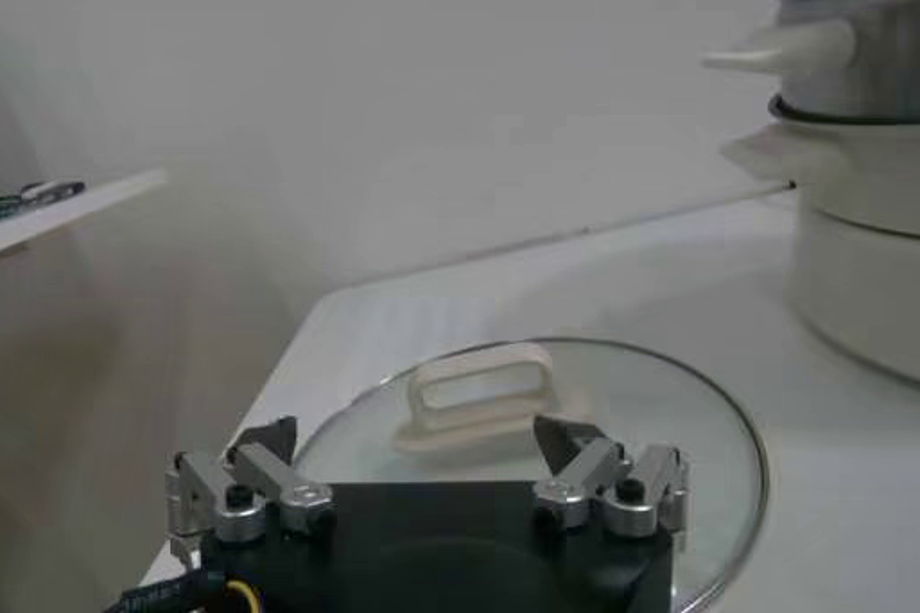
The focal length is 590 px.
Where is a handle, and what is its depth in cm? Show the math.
Location: (513, 405)
Endpoints: (475, 352), (485, 421)
Span in the image = sqrt((485 - 475)**2 + (421 - 352)**2) = 70 px
Actual span ~ 4.1 cm
Depth = focal length * actual span / span in the image = 590 * 4.1 / 70 = 34.6 cm
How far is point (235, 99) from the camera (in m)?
0.696
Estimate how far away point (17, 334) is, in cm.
86.4
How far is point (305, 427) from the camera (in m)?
0.458
